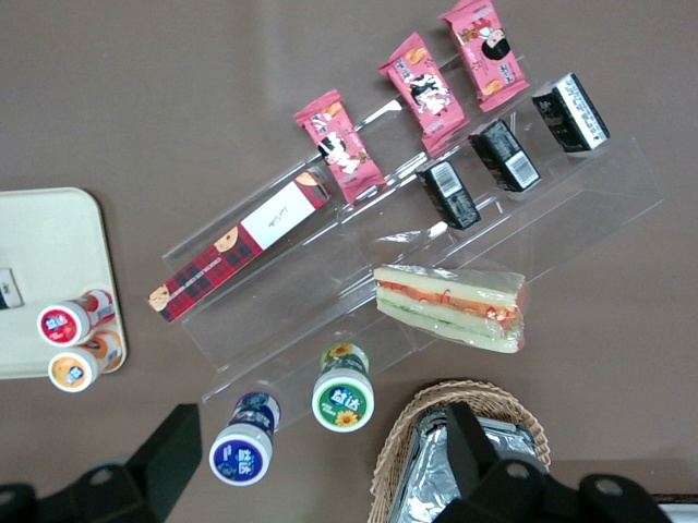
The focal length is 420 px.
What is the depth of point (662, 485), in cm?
64.3
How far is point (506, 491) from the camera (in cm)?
8.7
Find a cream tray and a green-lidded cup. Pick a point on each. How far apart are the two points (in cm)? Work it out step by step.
Cream tray: pixel (44, 234), depth ~ 57.2 cm
Green-lidded cup: pixel (344, 399), depth ~ 36.6 cm
Offset across the image ~ 44.6 cm
Depth offset = 57.2 - 36.6 = 20.6 cm
Total distance = sqrt(offset across the image**2 + depth offset**2) = sqrt(44.6**2 + 20.6**2) = 49.1 cm
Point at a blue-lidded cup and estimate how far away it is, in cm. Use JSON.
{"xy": [242, 449], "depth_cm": 37.6}
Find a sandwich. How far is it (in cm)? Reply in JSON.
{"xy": [453, 307], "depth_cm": 35.9}
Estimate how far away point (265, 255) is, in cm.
56.6
